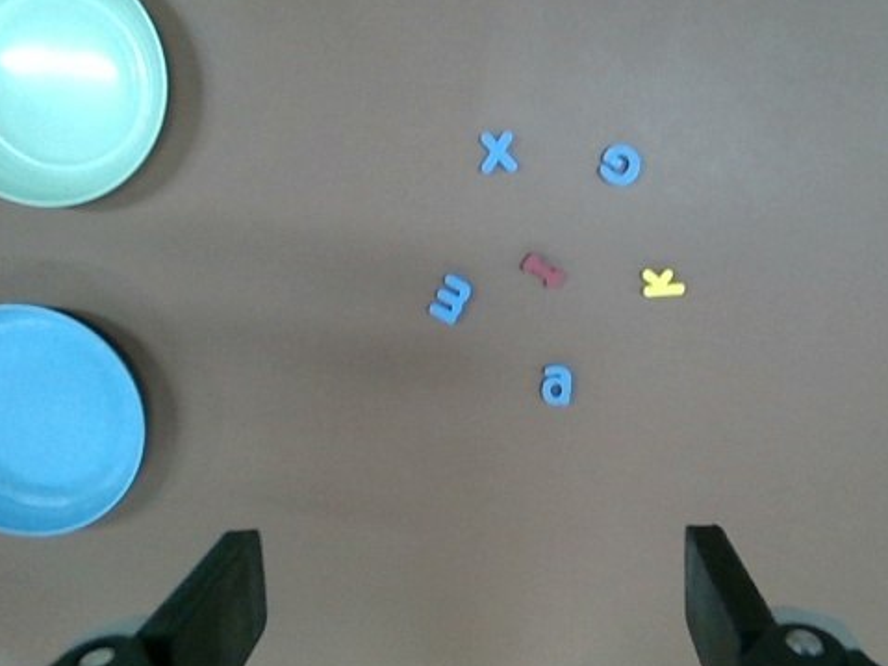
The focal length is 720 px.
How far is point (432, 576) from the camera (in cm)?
62.9
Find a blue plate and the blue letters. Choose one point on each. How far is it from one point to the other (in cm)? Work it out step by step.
Blue plate: at (28, 416), depth ≈ 60.5 cm
Blue letters: at (497, 154), depth ≈ 57.6 cm
Offset across the image ≈ 45.6 cm
Depth offset = 60.5 − 57.6 = 2.9 cm
Straight-line distance = √(offset across the image² + depth offset²) = √(45.6² + 2.9²) = 45.7 cm
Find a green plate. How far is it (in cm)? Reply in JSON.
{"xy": [43, 73], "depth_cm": 56.8}
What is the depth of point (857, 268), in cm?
58.6
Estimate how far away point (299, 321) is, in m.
0.598
